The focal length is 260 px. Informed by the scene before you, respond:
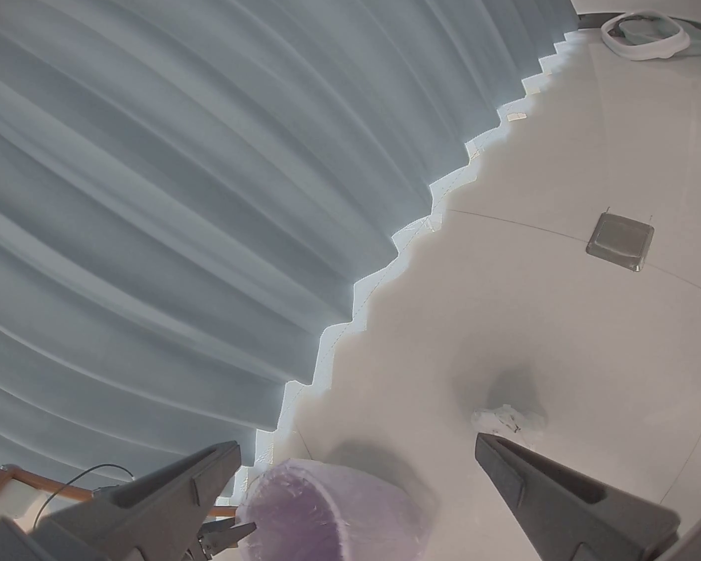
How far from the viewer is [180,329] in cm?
48.0

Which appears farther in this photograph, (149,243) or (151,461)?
(151,461)

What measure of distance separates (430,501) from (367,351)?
1.233 feet

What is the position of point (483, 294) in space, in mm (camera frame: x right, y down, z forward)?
(278, 24, 494)

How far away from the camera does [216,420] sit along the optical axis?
2.149ft

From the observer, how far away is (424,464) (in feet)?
1.274

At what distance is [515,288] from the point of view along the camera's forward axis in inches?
17.77

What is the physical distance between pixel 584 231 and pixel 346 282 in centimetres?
60.1

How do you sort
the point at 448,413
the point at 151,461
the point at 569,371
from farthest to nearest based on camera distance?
the point at 151,461 → the point at 448,413 → the point at 569,371

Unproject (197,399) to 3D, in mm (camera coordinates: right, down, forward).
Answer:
(-394, 287, 545)

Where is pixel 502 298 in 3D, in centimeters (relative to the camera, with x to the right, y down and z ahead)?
(30.4, 2.8, 46.1)

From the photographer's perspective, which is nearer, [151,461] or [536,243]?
[536,243]

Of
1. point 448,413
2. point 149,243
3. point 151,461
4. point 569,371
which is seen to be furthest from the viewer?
point 151,461

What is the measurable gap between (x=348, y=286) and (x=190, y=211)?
1.487 ft

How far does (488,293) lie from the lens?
0.488m

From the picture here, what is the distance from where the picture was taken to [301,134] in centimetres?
51.3

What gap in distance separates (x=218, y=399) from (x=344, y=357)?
14.28 inches

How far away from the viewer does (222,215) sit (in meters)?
0.491

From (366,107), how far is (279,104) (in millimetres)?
193

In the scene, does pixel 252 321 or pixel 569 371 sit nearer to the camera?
pixel 569 371

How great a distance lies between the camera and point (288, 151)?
19.02 inches

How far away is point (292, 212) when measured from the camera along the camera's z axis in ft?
1.938

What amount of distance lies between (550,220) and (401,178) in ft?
1.207
